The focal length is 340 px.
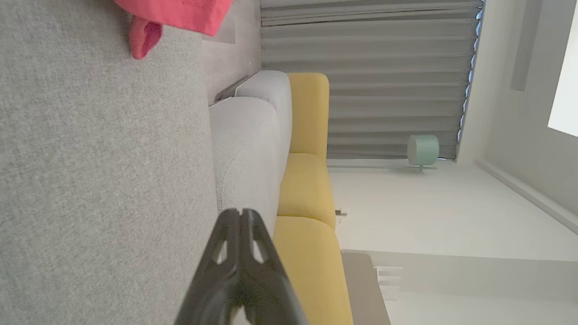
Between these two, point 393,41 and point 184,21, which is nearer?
point 184,21

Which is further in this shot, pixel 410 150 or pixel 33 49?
pixel 410 150

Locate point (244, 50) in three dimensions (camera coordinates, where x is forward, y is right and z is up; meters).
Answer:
(2.582, -0.337, 0.830)

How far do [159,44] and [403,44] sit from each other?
368.3cm

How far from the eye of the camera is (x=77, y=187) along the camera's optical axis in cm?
14.4

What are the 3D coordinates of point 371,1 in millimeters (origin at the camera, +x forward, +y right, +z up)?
(3454, 756, 1515)

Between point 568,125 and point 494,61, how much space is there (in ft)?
3.583

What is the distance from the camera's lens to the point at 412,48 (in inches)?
140.51

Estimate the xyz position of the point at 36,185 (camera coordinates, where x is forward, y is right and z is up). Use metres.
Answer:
(0.120, -0.100, -0.008)

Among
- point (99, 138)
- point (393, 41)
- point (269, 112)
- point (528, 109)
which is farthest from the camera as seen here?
point (393, 41)

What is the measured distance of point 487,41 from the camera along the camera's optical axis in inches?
138.26

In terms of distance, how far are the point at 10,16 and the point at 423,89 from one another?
390.5 cm

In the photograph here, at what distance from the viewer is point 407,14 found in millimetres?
3483

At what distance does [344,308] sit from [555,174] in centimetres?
252.0

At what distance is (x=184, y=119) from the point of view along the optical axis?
282 mm

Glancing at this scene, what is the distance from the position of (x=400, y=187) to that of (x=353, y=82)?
1220mm

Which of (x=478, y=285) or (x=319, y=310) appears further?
(x=478, y=285)

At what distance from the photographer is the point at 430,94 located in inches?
145.85

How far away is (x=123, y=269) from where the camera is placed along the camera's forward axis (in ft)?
0.581

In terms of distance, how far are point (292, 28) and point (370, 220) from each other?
2100mm

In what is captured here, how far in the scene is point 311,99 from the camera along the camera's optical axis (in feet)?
9.580

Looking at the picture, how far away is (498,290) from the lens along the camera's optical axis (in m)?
2.094

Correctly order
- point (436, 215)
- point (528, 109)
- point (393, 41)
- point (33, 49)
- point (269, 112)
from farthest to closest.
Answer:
point (393, 41) → point (528, 109) → point (436, 215) → point (269, 112) → point (33, 49)
